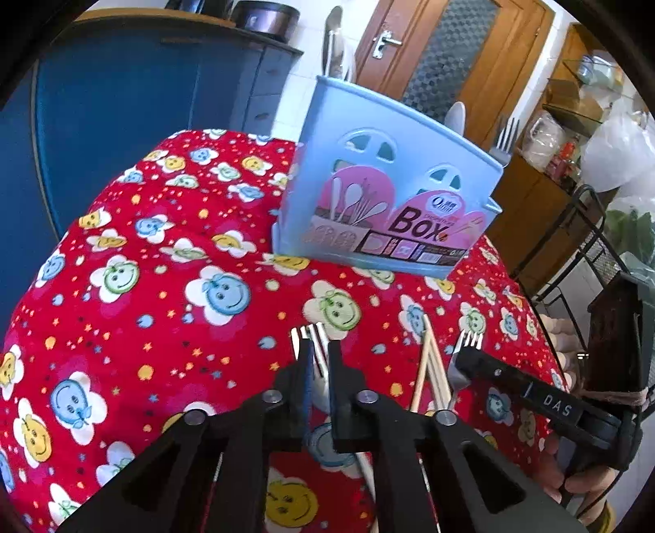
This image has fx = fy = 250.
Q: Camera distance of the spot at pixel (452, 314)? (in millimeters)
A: Approximately 210 mm.
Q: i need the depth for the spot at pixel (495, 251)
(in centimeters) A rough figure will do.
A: Approximately 38 cm.
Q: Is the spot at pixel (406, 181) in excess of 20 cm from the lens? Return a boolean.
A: False
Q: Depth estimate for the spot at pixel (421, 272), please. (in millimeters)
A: Approximately 231 mm.
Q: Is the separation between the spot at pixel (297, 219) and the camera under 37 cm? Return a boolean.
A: True
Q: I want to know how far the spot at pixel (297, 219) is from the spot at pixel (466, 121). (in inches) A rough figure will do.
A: Approximately 54 in.
